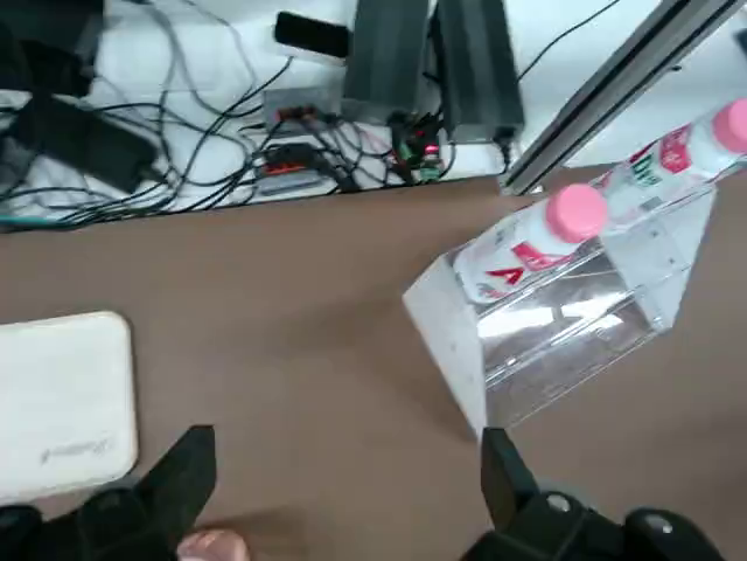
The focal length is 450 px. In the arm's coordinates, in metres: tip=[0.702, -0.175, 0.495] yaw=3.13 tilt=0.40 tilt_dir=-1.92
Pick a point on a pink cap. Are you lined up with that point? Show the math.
Pink cap: at (577, 209)
Going straight down, the gripper lands at: (327, 410)
Error right in the picture ≈ 0.160 m
Error up in the picture ≈ 0.140 m
Picture right, in the arm's axes = (cos(yaw), sin(yaw)) = (cos(3.13), sin(3.13)) = (-1.000, 0.012)
Picture up, in the arm's axes = (-sin(yaw), cos(yaw)) = (-0.012, -1.000)
Move = error right · picture right + error up · picture up = 0.160 · (-1.000, 0.012) + 0.140 · (-0.012, -1.000) = (-0.162, -0.138) m
New position = tip + move = (0.702, -0.175) + (-0.162, -0.138) = (0.540, -0.313) m
Length of the move = √((-0.162)² + (-0.138)²) = 0.213 m
Lined up (within 0.02 m)? 0.213 ≥ 0.02, so no
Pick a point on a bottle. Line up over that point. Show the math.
Bottle: at (540, 236)
Going straight down, the gripper lands at: (327, 410)
Error right in the picture ≈ 0.146 m
Error up in the picture ≈ 0.129 m
Picture right, in the arm's axes = (cos(yaw), sin(yaw)) = (cos(3.13), sin(3.13)) = (-1.000, 0.012)
Picture up, in the arm's axes = (-sin(yaw), cos(yaw)) = (-0.012, -1.000)
Move = error right · picture right + error up · picture up = 0.146 · (-1.000, 0.012) + 0.129 · (-0.012, -1.000) = (-0.148, -0.127) m
New position = tip + move = (0.702, -0.175) + (-0.148, -0.127) = (0.554, -0.302) m
Length of the move = √((-0.148)² + (-0.127)²) = 0.195 m
Already lined up (within 0.02 m)? 0.195 ≥ 0.02, so no
